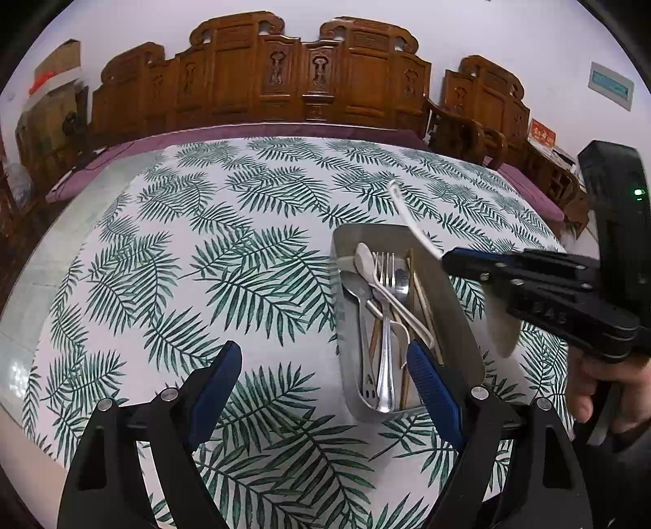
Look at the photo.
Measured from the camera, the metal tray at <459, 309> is 22.7cm away.
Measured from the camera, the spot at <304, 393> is 21.3cm away.
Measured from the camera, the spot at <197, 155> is 53.3cm away.
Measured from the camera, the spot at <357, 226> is 29.1cm away.
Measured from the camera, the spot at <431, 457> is 17.3cm away.
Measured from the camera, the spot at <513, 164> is 120.6cm away.
